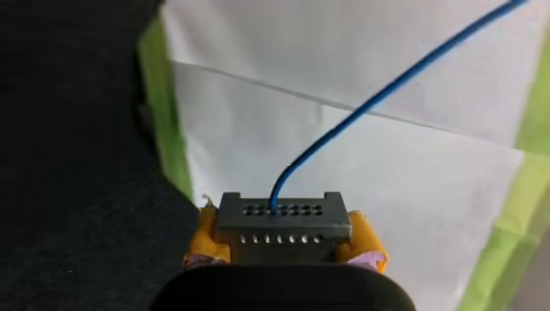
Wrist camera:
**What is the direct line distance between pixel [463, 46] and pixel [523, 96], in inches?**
2.5 inches

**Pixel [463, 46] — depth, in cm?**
32.3 centimeters

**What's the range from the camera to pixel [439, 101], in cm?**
35.2 centimeters

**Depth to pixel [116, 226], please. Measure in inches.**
19.1 inches

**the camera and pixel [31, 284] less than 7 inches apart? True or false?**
False

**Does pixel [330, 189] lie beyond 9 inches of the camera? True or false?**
True

